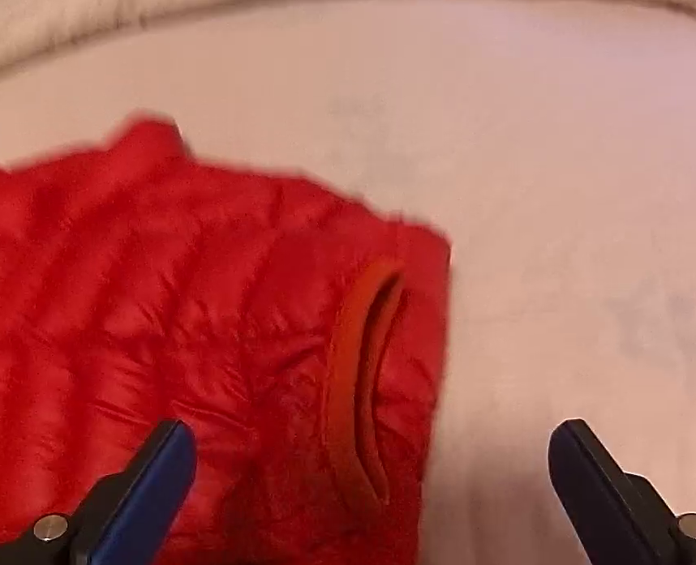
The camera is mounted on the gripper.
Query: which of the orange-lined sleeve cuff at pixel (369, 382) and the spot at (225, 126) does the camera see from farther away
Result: spot at (225, 126)
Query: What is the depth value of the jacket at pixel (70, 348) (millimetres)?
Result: 169
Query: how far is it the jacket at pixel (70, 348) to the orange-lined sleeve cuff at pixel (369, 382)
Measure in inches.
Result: 4.5
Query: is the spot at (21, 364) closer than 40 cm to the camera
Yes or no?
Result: Yes.
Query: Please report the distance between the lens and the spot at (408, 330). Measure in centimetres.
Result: 17.5
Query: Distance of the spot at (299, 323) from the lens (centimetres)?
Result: 16.6
